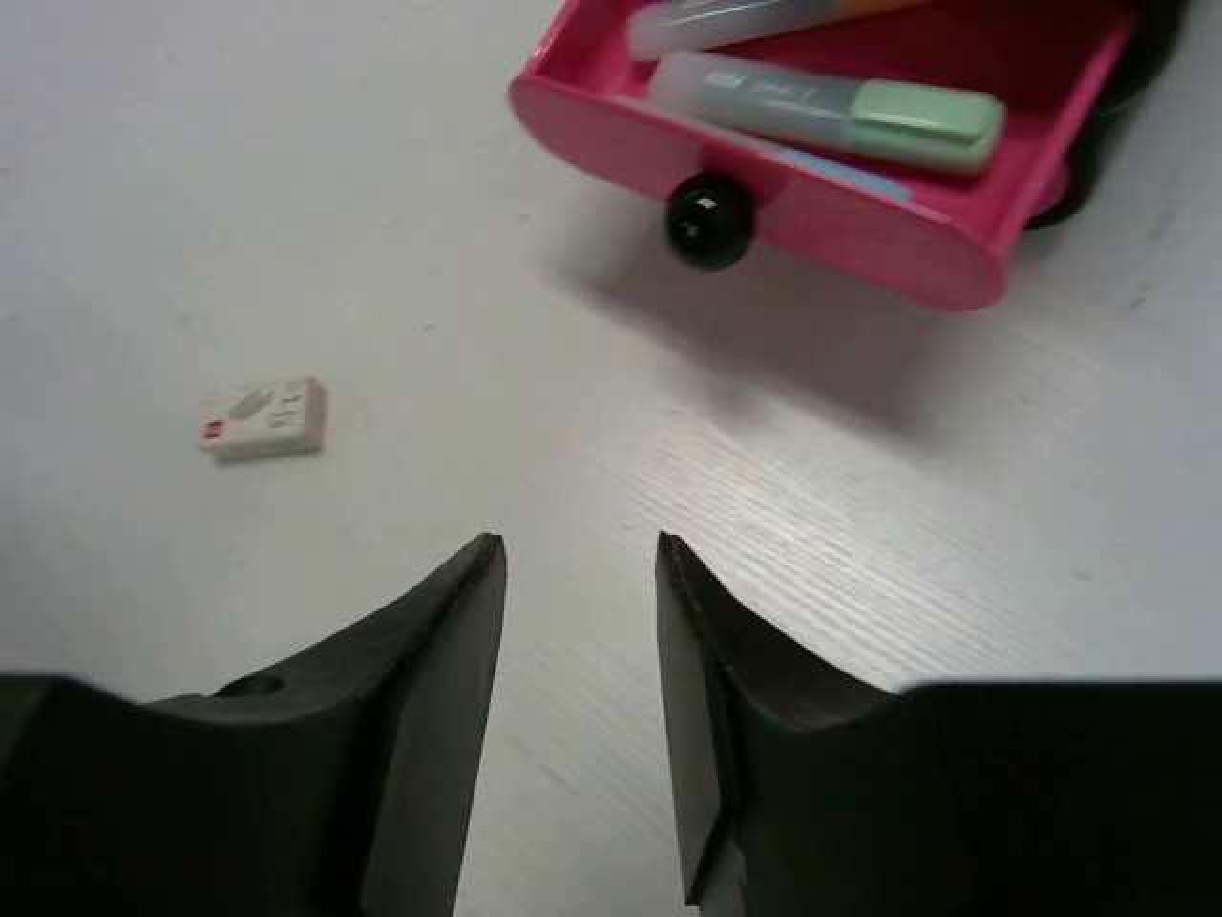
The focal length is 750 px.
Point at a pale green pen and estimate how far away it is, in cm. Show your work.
Position in the image: (821, 106)
Edges: (652, 87), (1000, 137)
Apparent span = sqrt((1000 - 652)**2 + (137 - 87)**2) = 352 px
Physical span ~ 11.7 cm
Distance from the camera = focal length * physical span / apparent span = 750 * 11.7 / 352 = 24.9 cm
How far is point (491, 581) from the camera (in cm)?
13.3
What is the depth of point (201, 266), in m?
0.40
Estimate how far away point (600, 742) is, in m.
0.27
